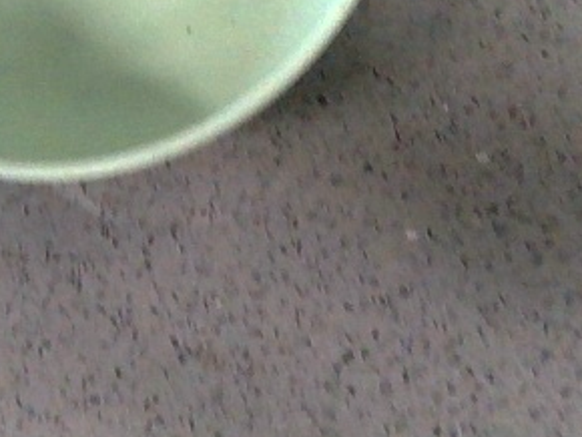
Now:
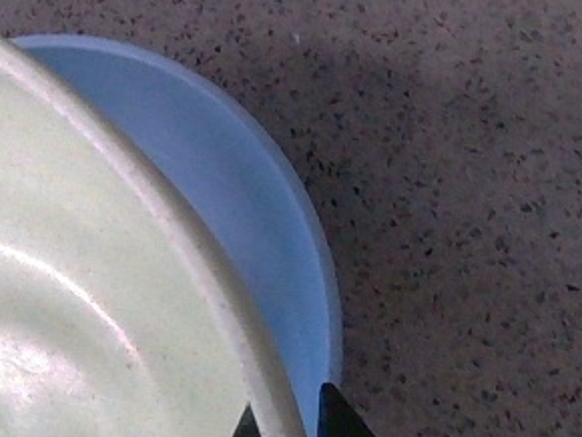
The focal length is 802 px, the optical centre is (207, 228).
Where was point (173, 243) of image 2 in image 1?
moved
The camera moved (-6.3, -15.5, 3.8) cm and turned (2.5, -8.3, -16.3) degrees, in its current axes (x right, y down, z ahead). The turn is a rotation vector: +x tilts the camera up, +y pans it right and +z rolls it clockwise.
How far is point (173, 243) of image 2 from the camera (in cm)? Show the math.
In image 1: it moved, so can't triangulate
Estimated depth ≈ 7.5 cm
